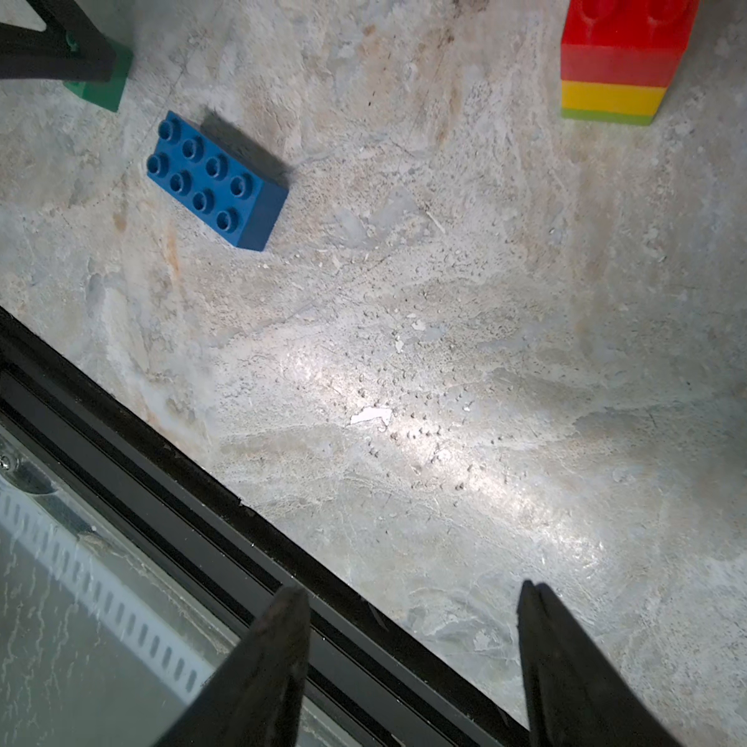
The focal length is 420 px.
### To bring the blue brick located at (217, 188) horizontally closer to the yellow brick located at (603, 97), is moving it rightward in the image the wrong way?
no

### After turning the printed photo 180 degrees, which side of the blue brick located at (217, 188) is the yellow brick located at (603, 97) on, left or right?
left

